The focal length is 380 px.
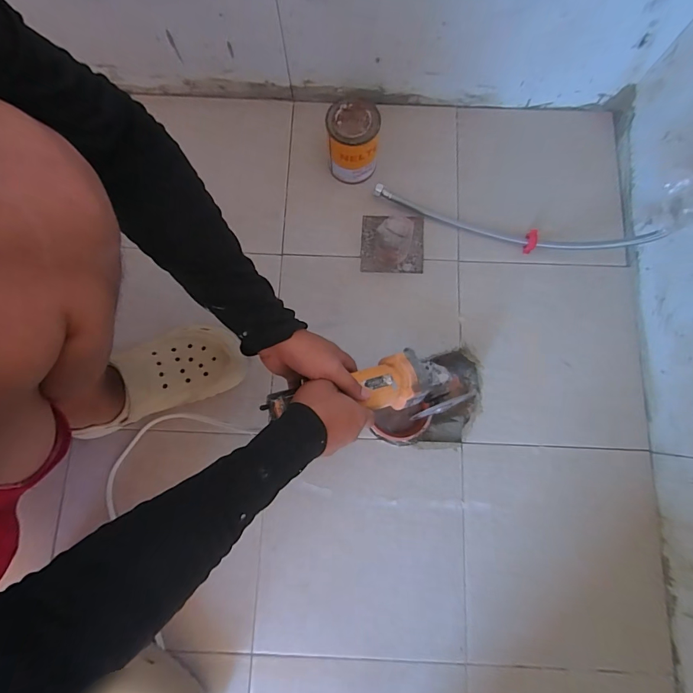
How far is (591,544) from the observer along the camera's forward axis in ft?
1.735

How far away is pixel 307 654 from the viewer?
1.684 ft

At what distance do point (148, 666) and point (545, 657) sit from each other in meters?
0.511

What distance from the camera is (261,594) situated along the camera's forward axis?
529 mm

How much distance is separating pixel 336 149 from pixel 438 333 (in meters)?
0.315

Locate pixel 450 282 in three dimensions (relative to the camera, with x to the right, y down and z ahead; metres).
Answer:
(0.165, -0.101, 0.600)

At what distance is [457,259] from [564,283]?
0.561 ft

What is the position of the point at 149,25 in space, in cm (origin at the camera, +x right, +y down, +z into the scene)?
(-28.2, -45.9, 54.2)

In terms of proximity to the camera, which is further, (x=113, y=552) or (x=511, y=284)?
(x=511, y=284)

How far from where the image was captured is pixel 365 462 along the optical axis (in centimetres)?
56.7

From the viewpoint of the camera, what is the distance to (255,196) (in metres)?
0.643

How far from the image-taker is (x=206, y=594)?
1.702ft

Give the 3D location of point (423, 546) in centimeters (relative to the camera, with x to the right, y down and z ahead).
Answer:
(10.8, 28.2, 53.4)

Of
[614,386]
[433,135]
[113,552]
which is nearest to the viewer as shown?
[113,552]

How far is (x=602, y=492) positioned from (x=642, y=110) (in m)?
0.567

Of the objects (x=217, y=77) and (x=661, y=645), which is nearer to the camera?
(x=661, y=645)

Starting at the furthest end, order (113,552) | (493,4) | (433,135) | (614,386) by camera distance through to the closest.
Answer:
1. (433,135)
2. (614,386)
3. (493,4)
4. (113,552)

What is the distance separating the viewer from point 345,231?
2.070 feet

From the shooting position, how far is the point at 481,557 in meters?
0.524

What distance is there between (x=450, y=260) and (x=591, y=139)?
0.311m

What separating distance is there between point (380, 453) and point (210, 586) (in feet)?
0.972

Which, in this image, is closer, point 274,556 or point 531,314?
point 274,556

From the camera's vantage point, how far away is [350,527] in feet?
1.799
